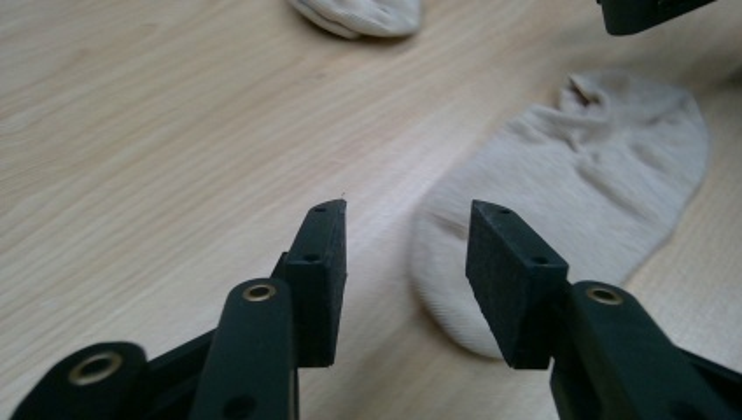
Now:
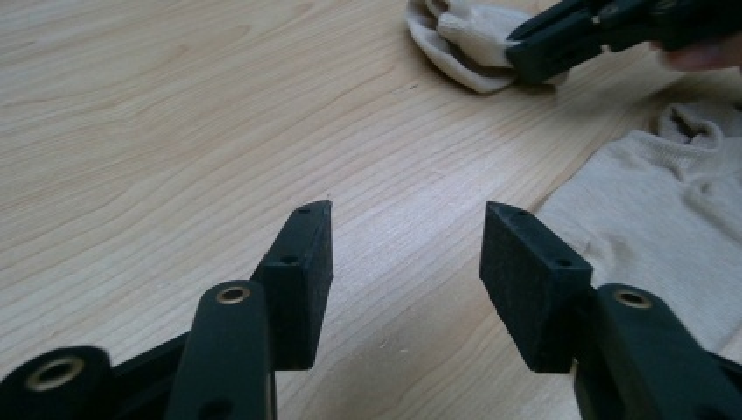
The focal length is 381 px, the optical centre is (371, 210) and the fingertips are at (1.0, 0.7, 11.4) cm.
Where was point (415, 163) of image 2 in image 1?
[317, 153]
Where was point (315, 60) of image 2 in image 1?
[222, 56]
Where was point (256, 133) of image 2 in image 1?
[155, 137]
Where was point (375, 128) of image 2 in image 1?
[278, 122]
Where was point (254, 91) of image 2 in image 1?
[156, 93]
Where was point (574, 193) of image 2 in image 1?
[469, 173]
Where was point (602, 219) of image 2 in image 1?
[496, 196]
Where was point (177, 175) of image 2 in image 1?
[70, 187]
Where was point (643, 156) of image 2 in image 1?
[540, 130]
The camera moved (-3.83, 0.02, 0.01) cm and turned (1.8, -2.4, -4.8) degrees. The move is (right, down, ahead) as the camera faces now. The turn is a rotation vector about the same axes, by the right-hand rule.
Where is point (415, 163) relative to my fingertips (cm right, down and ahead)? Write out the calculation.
In image 1: (317, 153)
Lens distortion: small
Corrected for the turn = (317, 153) rotated by (-1.8, 2.4, 4.8) degrees = (338, 162)
Parallax in x = 338 − 415 = -77 px
Pixels from centre = 338 − 371 = -33 px
Depth = (focal length × move right − pixels from centre × move ahead) / parallax = (381 × (-3.83) − (-33) × 0.01) / (-77) = (-1459.23 − (-0.33)) / (-77) = -1458.9 / (-77) = 18.9 cm
Right of the camera = (x − centre x) × depth / focal length = (415 − 371) × 18.9 / 381 = 2.2 cm
Down from the camera = (y − centre y) × depth / focal length = (163 − 210) × 18.9 / 381 = -2.3 cm
From the fingertips = (right, down, depth) − fingertips = (2.2, -2.3, 18.9) − (1.0, 0.7, 11.4) = (1.2, -3.0, 7.5) cm
Between the fingers? no
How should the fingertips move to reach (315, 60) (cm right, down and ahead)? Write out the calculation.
In image 1: (222, 56)
Lens distortion: small
Corrected for the turn = (222, 56) rotated by (-1.8, 2.4, 4.8) degrees = (254, 61)
Parallax in x = 254 − 315 = -61 px
Pixels from centre = 254 − 371 = -117 px
Depth = (focal length × move right − pixels from centre × move ahead) / parallax = (381 × (-3.83) − (-117) × 0.01) / (-61) = (-1459.23 − (-1.17)) / (-61) = -1458.06 / (-61) = 23.9 cm
Right of the camera = (x − centre x) × depth / focal length = (315 − 371) × 23.9 / 381 = -3.5 cm
Down from the camera = (y − centre y) × depth / focal length = (60 − 210) × 23.9 / 381 = -9.4 cm
From the fingertips = (right, down, depth) − fingertips = (-3.5, -9.4, 23.9) − (1.0, 0.7, 11.4) = (-4.5, -10.1, 12.5) cm
Between the fingers? no
